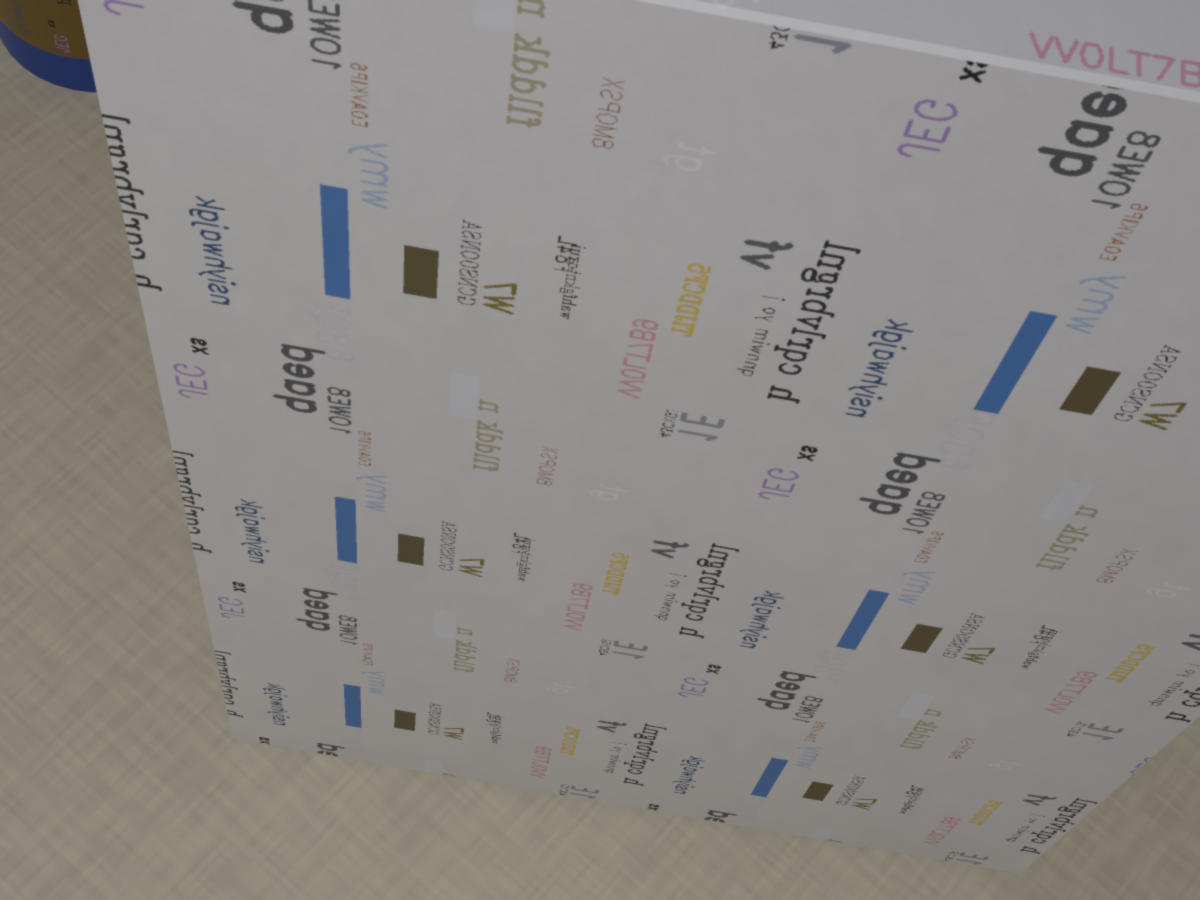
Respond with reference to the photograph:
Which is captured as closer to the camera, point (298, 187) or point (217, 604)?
point (298, 187)

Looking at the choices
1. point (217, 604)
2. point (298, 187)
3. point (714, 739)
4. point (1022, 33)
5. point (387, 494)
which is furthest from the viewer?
point (714, 739)

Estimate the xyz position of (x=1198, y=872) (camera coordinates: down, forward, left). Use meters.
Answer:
(0.104, 0.478, -0.148)

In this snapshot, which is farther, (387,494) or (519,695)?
(519,695)

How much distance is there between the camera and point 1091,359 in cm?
26.4

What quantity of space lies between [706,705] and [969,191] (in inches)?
7.42

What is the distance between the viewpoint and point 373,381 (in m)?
0.299

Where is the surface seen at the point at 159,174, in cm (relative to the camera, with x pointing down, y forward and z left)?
(-3.7, 25.7, 5.8)

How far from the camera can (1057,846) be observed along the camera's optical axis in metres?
0.477

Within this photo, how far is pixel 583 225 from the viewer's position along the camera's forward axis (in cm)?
25.3

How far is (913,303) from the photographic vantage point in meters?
0.258

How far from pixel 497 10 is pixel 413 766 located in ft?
0.921

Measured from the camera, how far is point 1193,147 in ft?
0.727

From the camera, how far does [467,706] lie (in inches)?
16.67

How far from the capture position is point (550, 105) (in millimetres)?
232

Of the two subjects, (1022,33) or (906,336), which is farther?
(906,336)

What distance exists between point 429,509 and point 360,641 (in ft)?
0.231

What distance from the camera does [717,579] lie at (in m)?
0.346

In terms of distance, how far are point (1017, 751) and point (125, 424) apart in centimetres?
24.4

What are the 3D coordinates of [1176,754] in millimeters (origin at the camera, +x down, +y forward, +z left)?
(77, 492, -146)

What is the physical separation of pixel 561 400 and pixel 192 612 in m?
0.215

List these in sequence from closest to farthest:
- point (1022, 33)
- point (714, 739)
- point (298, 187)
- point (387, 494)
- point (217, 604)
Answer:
point (1022, 33)
point (298, 187)
point (387, 494)
point (217, 604)
point (714, 739)
